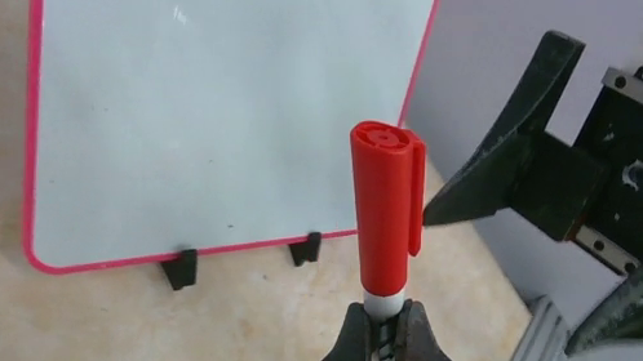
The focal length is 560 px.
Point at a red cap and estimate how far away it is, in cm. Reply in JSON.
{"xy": [389, 148], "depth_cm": 10.6}
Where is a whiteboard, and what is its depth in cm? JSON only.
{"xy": [225, 45], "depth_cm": 41.1}
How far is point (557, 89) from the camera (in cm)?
28.5
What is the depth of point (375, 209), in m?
0.11
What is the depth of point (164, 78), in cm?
39.0
